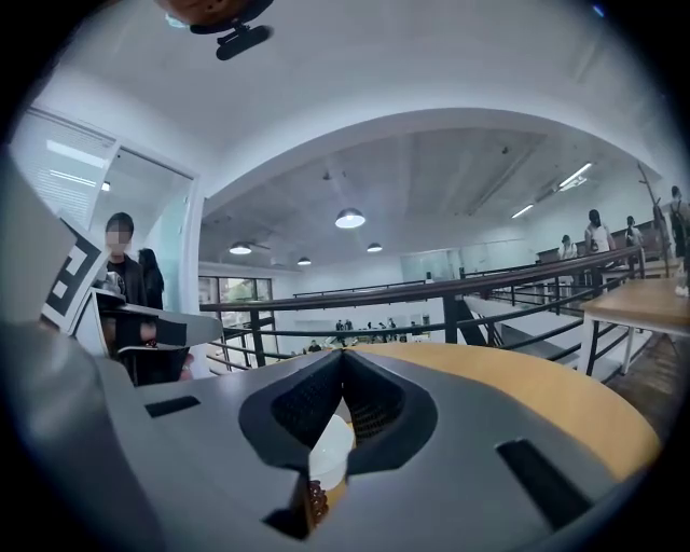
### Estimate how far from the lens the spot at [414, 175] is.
10.8 feet

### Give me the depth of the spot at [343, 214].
8.3 feet

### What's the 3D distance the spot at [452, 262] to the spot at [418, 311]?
7.0 feet

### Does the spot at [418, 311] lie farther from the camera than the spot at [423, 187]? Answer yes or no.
yes

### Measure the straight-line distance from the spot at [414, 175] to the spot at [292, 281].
19.7 feet

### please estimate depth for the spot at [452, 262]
17.4 feet

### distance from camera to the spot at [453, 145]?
7.7 feet

